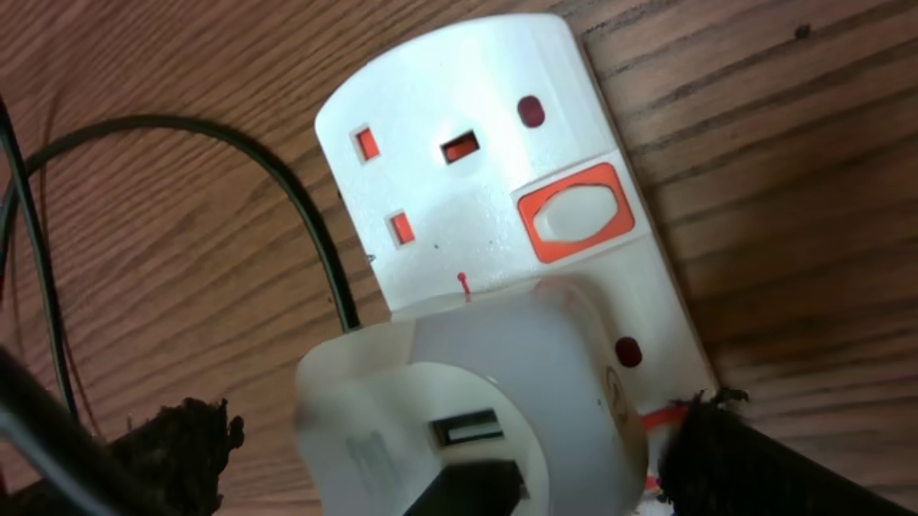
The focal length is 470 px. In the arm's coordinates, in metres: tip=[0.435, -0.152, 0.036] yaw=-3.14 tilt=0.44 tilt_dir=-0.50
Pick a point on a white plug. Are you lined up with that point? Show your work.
White plug: at (474, 387)
Going straight down, the gripper lands at: (453, 426)
Error right in the picture: about 0.009 m
Error up in the picture: about 0.018 m
Picture right, in the arm's axes = (cos(yaw), sin(yaw)) = (cos(-3.14), sin(-3.14)) = (-1.000, -0.002)
Picture up, in the arm's axes = (-sin(yaw), cos(yaw)) = (0.002, -1.000)
Move = error right * picture right + error up * picture up = 0.009 * (-1.000, -0.002) + 0.018 * (0.002, -1.000) = (-0.009, -0.018) m
New position = tip + move = (0.435, -0.152) + (-0.009, -0.018) = (0.426, -0.170) m
Length of the move = sqrt((-0.009)^2 + (-0.018)^2) = 0.02012 m
Lined up (within 0.02 m)? 0.02012 >= 0.02, so no
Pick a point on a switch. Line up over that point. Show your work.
Switch: at (575, 215)
Going straight down, the gripper lands at: (453, 426)
Error right in the picture: about 0.018 m
Error up in the picture: about 0.041 m
Picture right, in the arm's axes = (cos(yaw), sin(yaw)) = (cos(-3.14), sin(-3.14)) = (-1.000, -0.002)
Picture up, in the arm's axes = (-sin(yaw), cos(yaw)) = (0.002, -1.000)
Move = error right * picture right + error up * picture up = 0.018 * (-1.000, -0.002) + 0.041 * (0.002, -1.000) = (-0.018, -0.041) m
New position = tip + move = (0.435, -0.152) + (-0.018, -0.041) = (0.417, -0.193) m
Length of the move = sqrt((-0.018)^2 + (-0.041)^2) = 0.045 m
Lined up before moving (within 0.02 m)? 0.045 >= 0.02, so no
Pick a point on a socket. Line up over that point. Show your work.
Socket: at (474, 171)
Going straight down, the gripper lands at: (453, 426)
Error right in the picture: about -0.004 m
Error up in the picture: about 0.050 m
Picture right, in the arm's axes = (cos(yaw), sin(yaw)) = (cos(-3.14), sin(-3.14)) = (-1.000, -0.002)
Picture up, in the arm's axes = (-sin(yaw), cos(yaw)) = (0.002, -1.000)
Move = error right * picture right + error up * picture up = -0.004 * (-1.000, -0.002) + 0.050 * (0.002, -1.000) = (0.004, -0.050) m
New position = tip + move = (0.435, -0.152) + (0.004, -0.050) = (0.439, -0.202) m
Length of the move = sqrt(0.004^2 + (-0.050)^2) = 0.050 m
Lined up before moving (within 0.02 m)? 0.050 >= 0.02, so no
